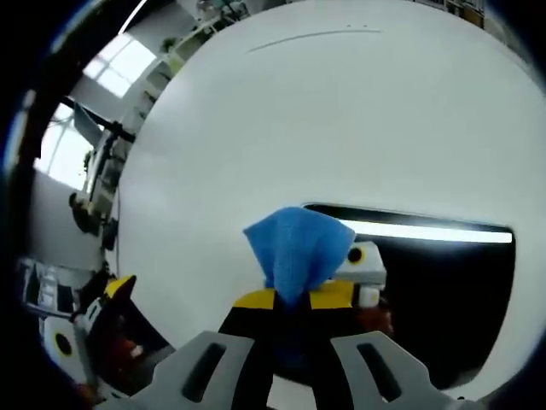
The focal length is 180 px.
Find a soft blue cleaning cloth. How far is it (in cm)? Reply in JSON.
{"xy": [300, 245], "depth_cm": 10.4}
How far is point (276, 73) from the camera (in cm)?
21.9
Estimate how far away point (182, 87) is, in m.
0.383
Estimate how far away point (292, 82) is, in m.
0.199
